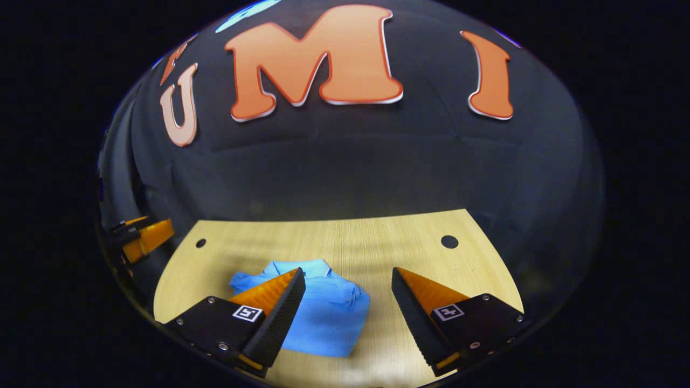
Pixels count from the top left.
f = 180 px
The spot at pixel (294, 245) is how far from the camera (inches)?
18.1in

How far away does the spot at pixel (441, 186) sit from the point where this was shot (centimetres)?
43.6cm

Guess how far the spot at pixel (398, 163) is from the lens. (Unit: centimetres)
38.7cm

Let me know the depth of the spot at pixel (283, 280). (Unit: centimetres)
11.9cm

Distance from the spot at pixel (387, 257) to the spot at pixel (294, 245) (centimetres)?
25.6cm

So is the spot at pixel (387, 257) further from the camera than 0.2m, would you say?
yes

